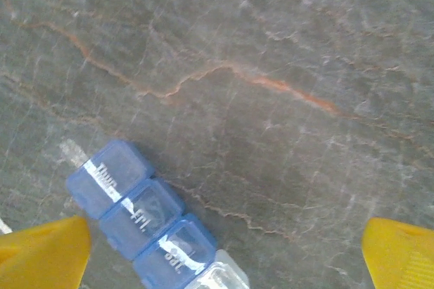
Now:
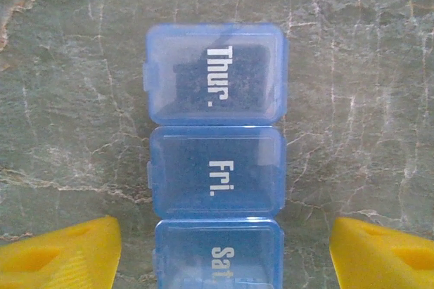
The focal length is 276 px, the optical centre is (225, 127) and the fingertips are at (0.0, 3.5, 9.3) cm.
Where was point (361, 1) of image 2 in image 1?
[374, 144]
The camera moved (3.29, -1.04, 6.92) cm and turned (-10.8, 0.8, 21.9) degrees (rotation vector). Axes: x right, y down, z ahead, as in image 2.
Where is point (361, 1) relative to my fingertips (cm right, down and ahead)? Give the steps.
Match in image 1: (374, 144)
Lens distortion: small
With the camera's turn undone = (374, 144) rotated by (10.8, -0.8, -21.9) degrees = (358, 36)
Disparity in y = 36 − 1 = 35 px
Pixels from centre = 36 − 127 = -91 px
Depth = (focal length × move down − pixels from centre × move ahead) / disparity = (276 × (-1.04) − (-91) × 6.92) / 35 = (-287.04 − (-629.72)) / 35 = 342.68 / 35 = 9.8 cm
Right of the camera = (x − centre x) × depth / focal length = (361 − 225) × 9.8 / 276 = 4.8 cm
Down from the camera = (y − centre y) × depth / focal length = (1 − 127) × 9.8 / 276 = -4.5 cm
Offset = (right, down, depth) − fingertips = (4.8, -4.5, 9.8) − (0.0, 3.5, 9.3) = (4.8, -8.0, 0.5) cm
Between the fingers? no
